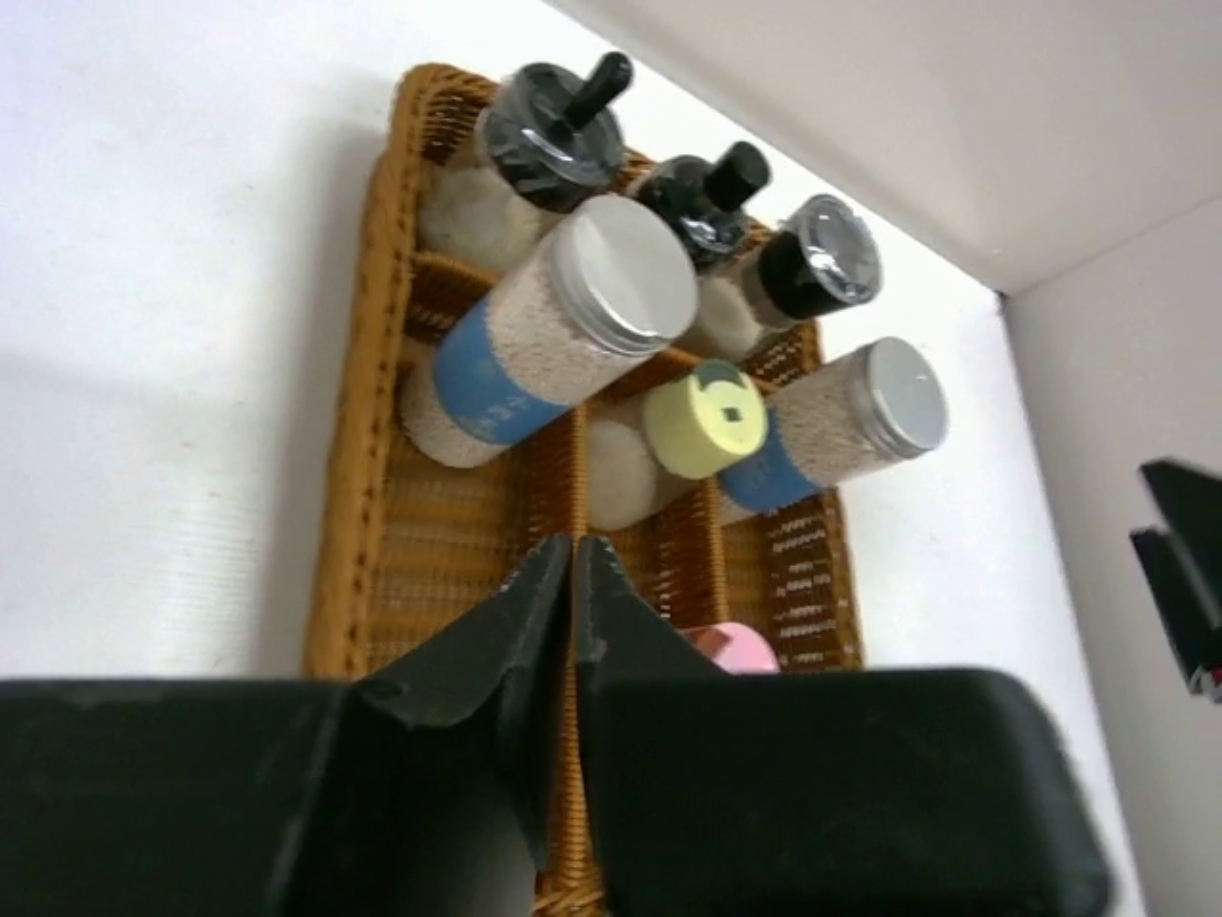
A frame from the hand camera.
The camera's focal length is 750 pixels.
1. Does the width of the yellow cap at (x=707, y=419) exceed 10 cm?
No
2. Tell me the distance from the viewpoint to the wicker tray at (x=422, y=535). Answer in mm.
Roughly 347 mm
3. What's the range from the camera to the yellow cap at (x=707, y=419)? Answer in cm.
Roughly 32.4 cm
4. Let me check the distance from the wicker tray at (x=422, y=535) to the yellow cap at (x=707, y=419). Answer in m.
Roughly 0.141 m
